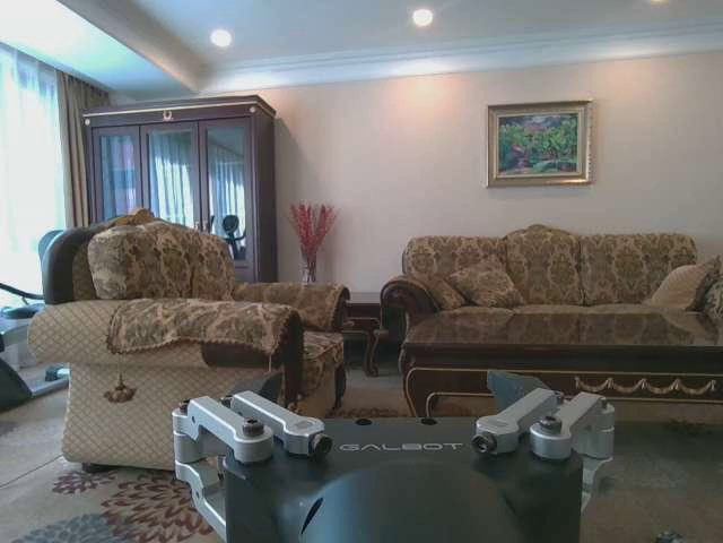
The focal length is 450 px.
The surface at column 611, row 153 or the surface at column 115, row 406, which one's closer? The surface at column 115, row 406.
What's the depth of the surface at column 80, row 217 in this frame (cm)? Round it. 362 cm.
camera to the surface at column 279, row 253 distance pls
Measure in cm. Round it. Depth: 383 cm.
